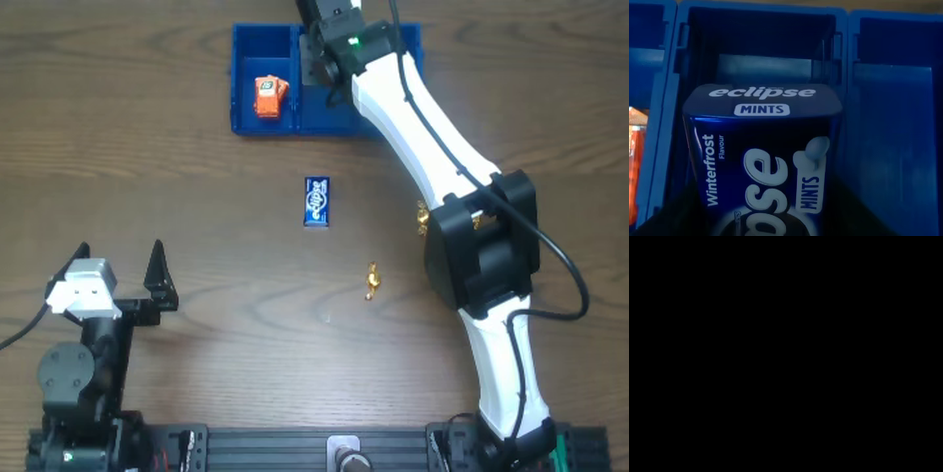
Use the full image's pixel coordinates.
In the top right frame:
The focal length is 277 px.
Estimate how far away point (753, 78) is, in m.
0.23
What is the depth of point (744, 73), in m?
0.23
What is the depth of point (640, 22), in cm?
18.9
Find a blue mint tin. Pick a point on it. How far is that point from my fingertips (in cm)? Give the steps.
Where the fingertips would meet: pixel (771, 171), depth ≈ 9.9 cm
Blue mint tin: pixel (762, 146), depth ≈ 6.3 cm
Forward = object depth − fingertip depth = 6.3 − 9.9 = -3.6 cm
Right of the fingertips ≈ -0.2 cm
Down from the fingertips ≈ -1.7 cm
Straight-line distance = √(forward² + right² + down²) = √((-3.6)² + (-0.2)² + (-1.7)²) = 4.0 cm
